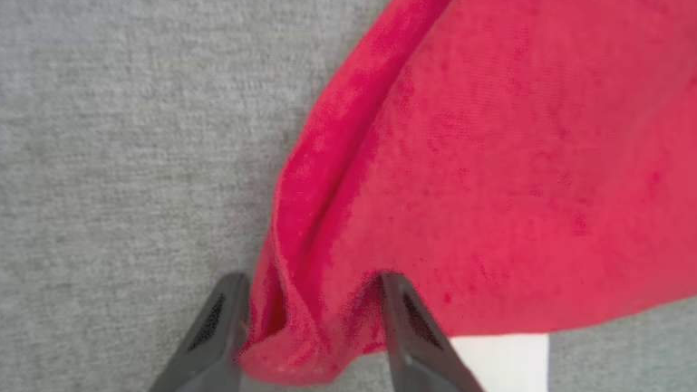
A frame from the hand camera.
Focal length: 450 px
In three-dimensional space, how far apart are the spot at (295,157) and the spot at (367,332)?
44 millimetres.
What's the 3D distance the spot at (449,69) to the spot at (301,329)?
65 millimetres.
Please report the distance between the lens and the spot at (256,159).
98 millimetres.
In the actual world, the spot at (37,388) is how far from the spot at (256,159)?
66 millimetres.
What is the depth value of the spot at (449,69)?
102 millimetres.
Under 200 millimetres from the camera, the spot at (367,332)? Answer yes or no.
Yes.
